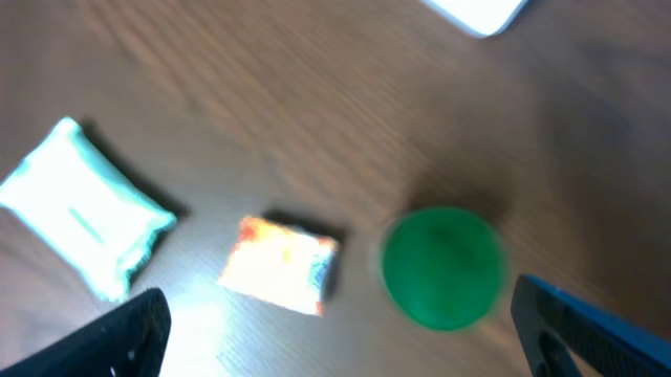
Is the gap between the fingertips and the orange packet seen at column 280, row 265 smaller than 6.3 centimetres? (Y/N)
N
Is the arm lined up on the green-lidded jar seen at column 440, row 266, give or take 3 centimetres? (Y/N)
N
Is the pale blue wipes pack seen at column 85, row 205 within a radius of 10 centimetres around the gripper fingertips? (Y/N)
N
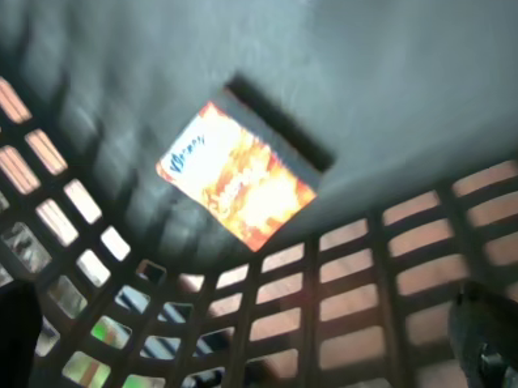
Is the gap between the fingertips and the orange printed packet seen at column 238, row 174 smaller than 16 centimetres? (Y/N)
Y
